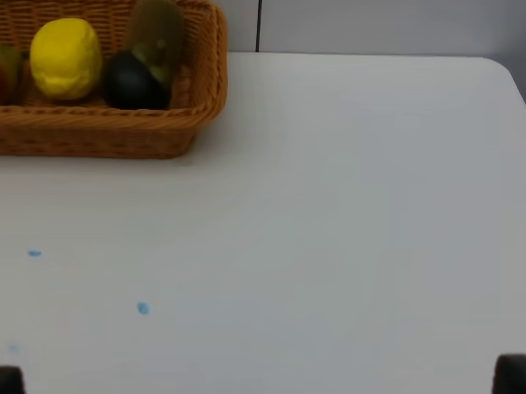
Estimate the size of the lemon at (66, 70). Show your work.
Physical size ≈ 7.3 cm
Opposite edges: (66, 18), (66, 99)
Apparent size = 99 − 18 = 81 px
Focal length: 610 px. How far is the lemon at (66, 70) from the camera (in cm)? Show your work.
Distance = focal length × physical size ÷ apparent size = 610 × 7.3 ÷ 81 = 55.0 cm
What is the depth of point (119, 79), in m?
0.531
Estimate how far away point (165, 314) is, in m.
0.437
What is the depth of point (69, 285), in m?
0.451
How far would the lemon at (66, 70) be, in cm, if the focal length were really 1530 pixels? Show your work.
Distance = focal length × physical size ÷ apparent size = 1530 × 7.3 ÷ 81 = 137.9 cm
